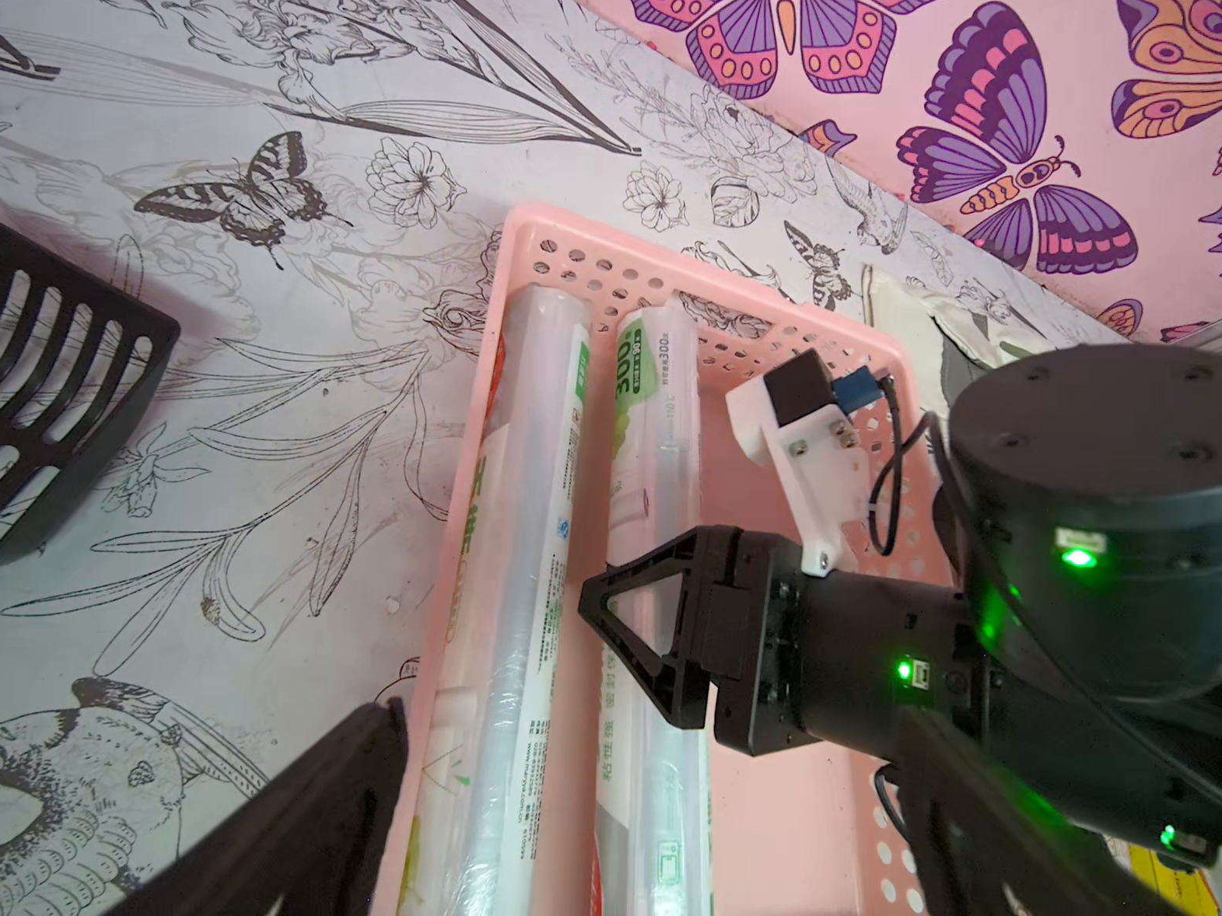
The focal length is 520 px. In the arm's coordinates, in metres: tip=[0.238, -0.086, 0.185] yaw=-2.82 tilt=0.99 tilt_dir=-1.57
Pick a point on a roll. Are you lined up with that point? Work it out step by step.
Roll: at (650, 435)
Spot straight below the gripper: (491, 720)
Offset right in the image ≈ 0.052 m
Offset up in the image ≈ 0.117 m
Image right, in the arm's axes = (cos(yaw), sin(yaw)) = (cos(-2.82), sin(-2.82)) = (-0.949, -0.316)
Image up, in the arm's axes = (-sin(yaw), cos(yaw)) = (0.316, -0.949)
Move = offset right × image right + offset up × image up = 0.052 × (-0.949, -0.316) + 0.117 × (0.316, -0.949) = (-0.012, -0.127) m
Goal = tip + move = (0.238, -0.086) + (-0.012, -0.127) = (0.226, -0.213) m
Length of the move = √((-0.012)² + (-0.127)²) = 0.128 m
Lined up (within 0.02 m)? 0.128 ≥ 0.02, so no
